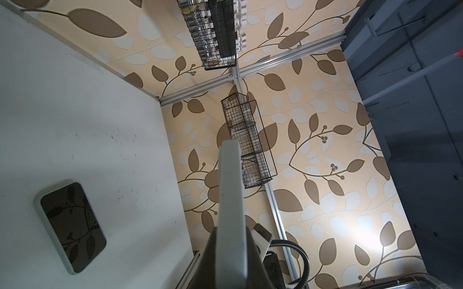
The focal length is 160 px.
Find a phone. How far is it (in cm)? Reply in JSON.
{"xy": [63, 208], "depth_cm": 29.5}
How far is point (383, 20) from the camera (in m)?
2.008
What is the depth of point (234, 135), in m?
0.704
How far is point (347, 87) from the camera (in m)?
0.757
